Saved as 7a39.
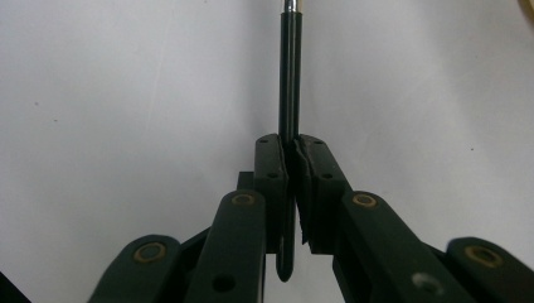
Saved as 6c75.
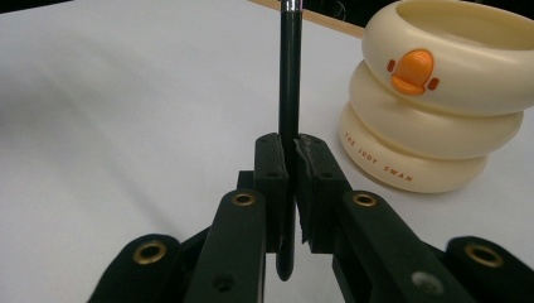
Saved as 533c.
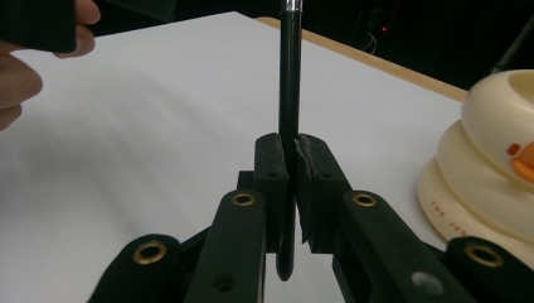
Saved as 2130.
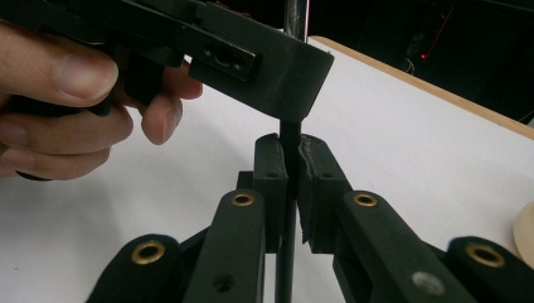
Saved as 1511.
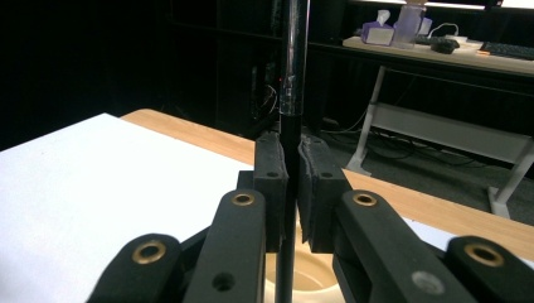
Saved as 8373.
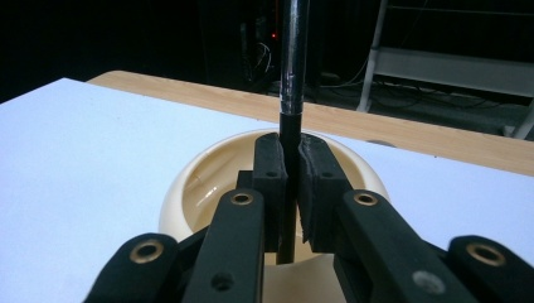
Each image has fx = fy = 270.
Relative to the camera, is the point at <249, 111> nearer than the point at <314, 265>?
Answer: No.
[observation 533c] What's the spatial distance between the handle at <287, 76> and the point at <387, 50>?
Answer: 1.951 meters.
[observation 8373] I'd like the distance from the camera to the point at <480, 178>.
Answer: 0.250 meters.
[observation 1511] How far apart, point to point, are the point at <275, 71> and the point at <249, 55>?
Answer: 0.549 meters.
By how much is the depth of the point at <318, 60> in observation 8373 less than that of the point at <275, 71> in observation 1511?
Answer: 0.431 meters.
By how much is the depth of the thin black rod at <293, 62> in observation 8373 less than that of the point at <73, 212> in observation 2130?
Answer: 0.084 meters.
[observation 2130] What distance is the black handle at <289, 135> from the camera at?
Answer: 0.096 meters.
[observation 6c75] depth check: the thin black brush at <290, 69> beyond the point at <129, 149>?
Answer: No.
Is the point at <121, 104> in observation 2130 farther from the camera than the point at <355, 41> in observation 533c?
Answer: No.
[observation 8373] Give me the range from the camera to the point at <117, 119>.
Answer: 0.371 meters.
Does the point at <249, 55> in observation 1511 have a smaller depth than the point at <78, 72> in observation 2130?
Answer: No.
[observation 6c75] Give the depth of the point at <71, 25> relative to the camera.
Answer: 0.354 meters.
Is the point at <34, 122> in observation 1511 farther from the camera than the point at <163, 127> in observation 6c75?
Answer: Yes.
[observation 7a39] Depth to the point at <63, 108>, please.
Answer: 0.113 meters.
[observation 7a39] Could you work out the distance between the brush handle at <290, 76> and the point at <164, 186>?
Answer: 0.076 meters.
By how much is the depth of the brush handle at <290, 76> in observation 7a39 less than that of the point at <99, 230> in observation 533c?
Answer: 0.090 meters.
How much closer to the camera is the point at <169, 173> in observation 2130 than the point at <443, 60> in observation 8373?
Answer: 1.105 meters.
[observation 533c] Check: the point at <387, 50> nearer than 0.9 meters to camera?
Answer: No.
